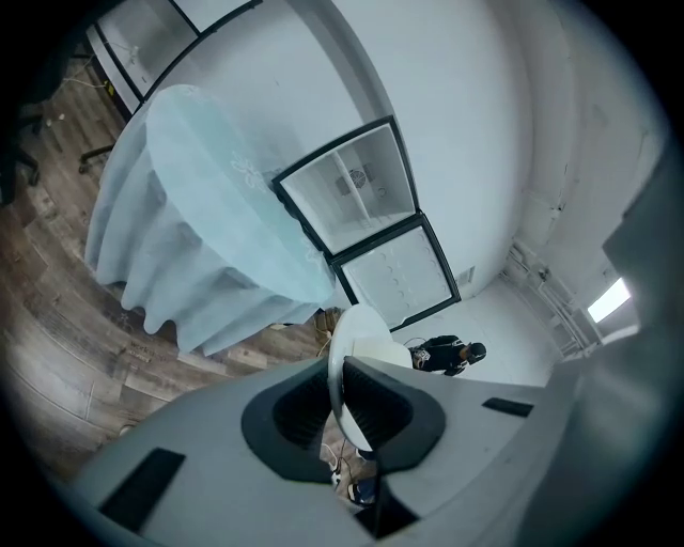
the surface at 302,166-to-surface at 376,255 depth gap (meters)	0.199
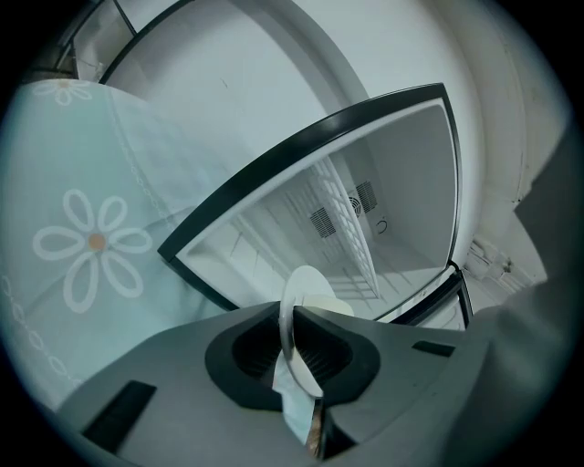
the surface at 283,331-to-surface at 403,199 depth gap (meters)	0.187
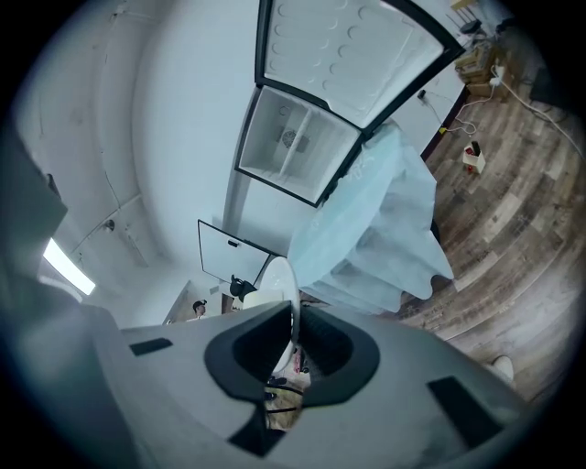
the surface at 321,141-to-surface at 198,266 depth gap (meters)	1.652
